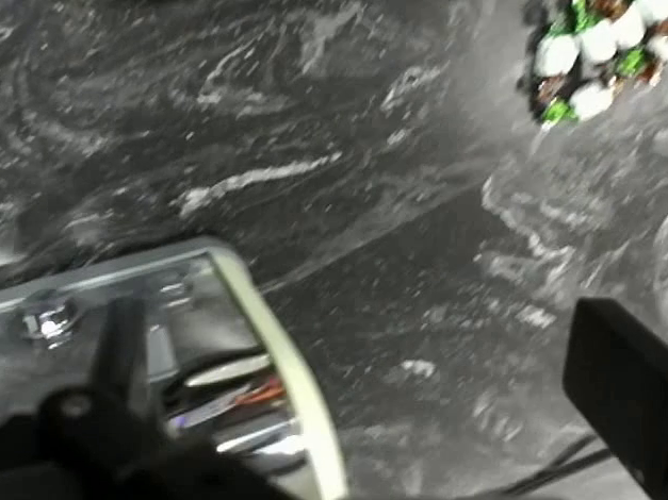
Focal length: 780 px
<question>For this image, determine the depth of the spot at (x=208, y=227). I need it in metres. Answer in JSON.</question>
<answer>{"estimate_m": 0.446}</answer>
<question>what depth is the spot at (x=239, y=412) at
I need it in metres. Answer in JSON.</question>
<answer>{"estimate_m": 0.319}</answer>
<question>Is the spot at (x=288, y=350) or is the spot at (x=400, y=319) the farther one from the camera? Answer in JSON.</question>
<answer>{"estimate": "spot at (x=400, y=319)"}</answer>
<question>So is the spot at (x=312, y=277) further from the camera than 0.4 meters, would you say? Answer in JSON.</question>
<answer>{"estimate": true}</answer>
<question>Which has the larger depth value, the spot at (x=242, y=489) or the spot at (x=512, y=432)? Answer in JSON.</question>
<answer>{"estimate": "spot at (x=512, y=432)"}</answer>
